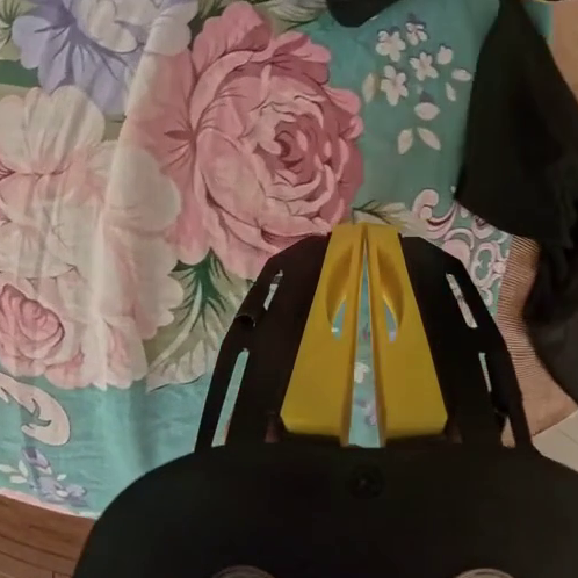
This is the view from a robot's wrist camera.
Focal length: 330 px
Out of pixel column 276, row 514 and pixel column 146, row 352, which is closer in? pixel column 276, row 514
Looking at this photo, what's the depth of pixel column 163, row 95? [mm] 160 mm
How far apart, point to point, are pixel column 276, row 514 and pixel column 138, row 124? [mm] 183 mm
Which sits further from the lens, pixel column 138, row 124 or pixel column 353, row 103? pixel column 353, row 103
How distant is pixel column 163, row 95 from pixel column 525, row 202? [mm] 345 mm
